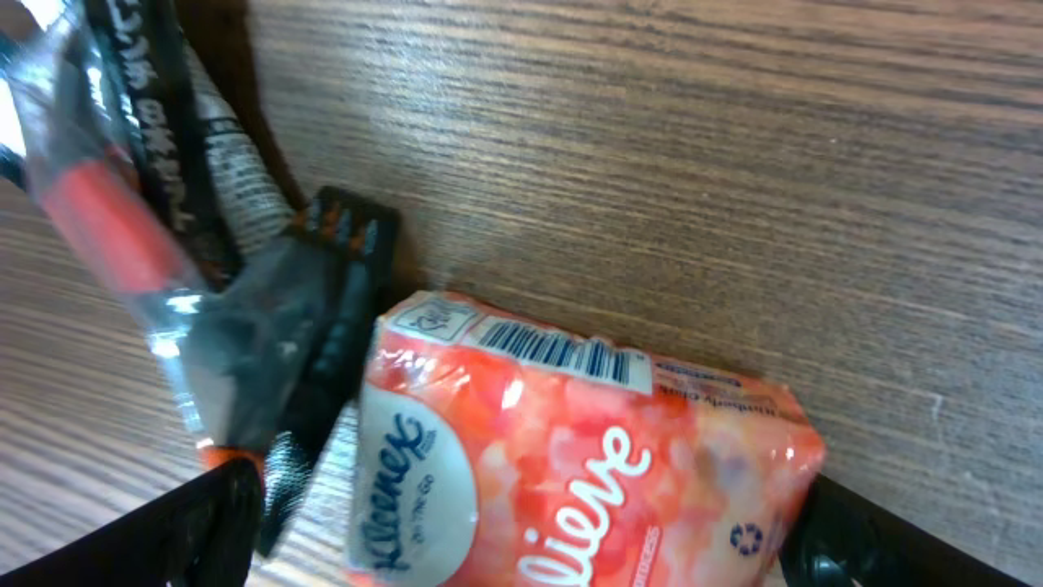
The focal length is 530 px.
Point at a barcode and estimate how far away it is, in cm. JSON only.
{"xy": [592, 359], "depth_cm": 8.7}
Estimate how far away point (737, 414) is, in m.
0.08
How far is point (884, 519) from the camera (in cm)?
7.0
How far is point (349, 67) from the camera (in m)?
0.11
